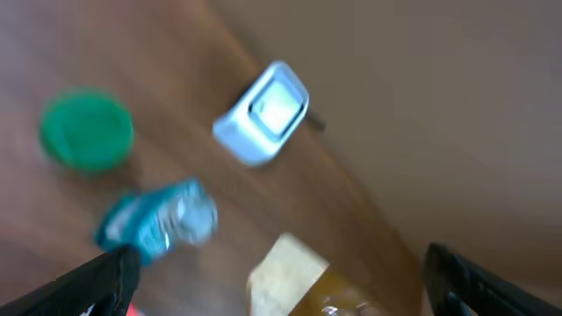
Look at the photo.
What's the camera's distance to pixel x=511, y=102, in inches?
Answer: 16.1
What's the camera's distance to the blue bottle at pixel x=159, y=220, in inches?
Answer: 8.1
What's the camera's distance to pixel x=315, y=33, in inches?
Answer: 17.3
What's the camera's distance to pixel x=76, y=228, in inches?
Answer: 11.2
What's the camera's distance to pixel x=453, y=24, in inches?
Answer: 14.2
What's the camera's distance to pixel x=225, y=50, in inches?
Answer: 18.0
